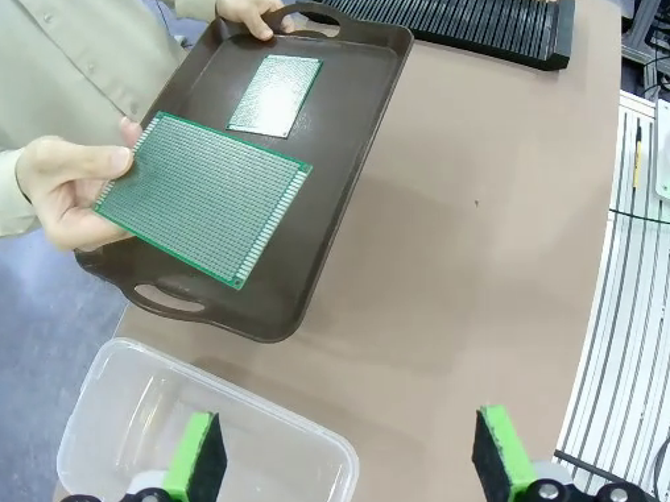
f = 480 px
Is point (449, 459) further back in the scene than the black rack near (454, 9)? no
What is the direct line distance between point (34, 7) and the black rack near (454, 9)? [inches] Digits only. 26.0
Estimate depth: the dark brown tray near (350, 108). [inches] Digits only. 19.8
Looking at this photo, is point (34, 7) farther from the camera than point (98, 478)? no
